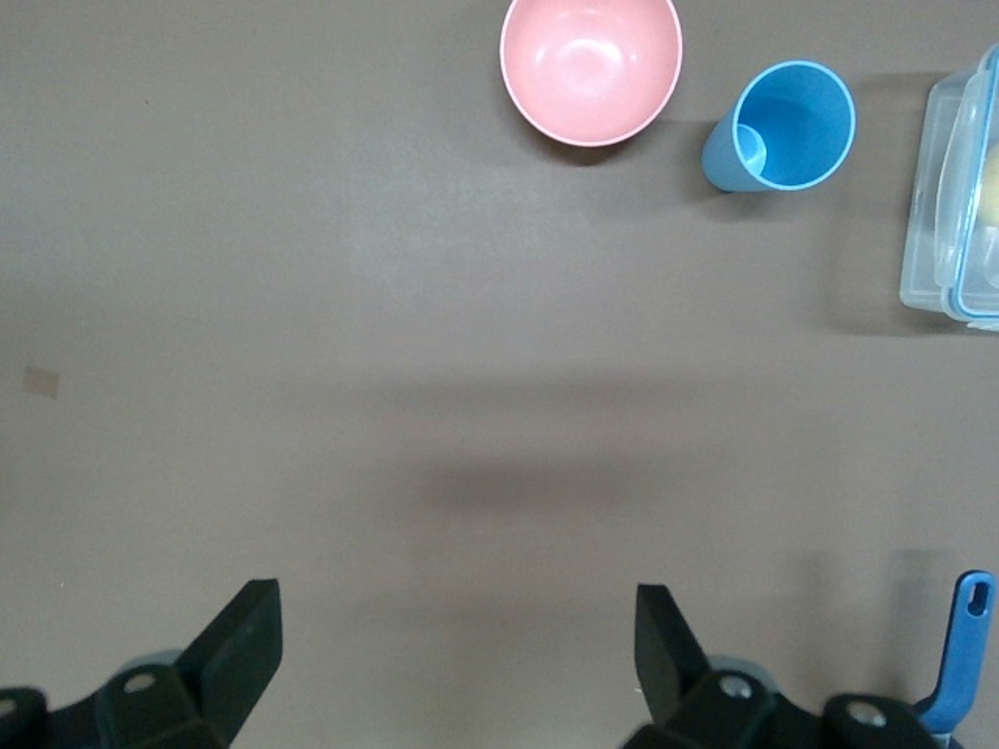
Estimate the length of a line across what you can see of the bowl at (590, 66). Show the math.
True size ≈ 13.2 cm
Edges: (503, 73), (678, 73)
Size in the image = 678 − 503 = 175 px
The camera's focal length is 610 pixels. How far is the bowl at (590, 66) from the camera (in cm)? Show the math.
Distance from the camera = focal length × true size / size in the image = 610 × 13.2 / 175 = 46.0 cm
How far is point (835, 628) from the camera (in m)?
0.578
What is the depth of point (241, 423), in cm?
54.2
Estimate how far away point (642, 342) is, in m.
0.533
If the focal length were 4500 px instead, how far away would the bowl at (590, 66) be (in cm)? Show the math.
Distance from the camera = focal length × true size / size in the image = 4500 × 13.2 / 175 = 339.4 cm
